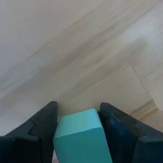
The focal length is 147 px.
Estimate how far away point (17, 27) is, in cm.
10.4
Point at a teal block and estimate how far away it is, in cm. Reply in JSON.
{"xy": [82, 138], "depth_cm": 7.9}
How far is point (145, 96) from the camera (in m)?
0.107
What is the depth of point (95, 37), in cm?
10.3
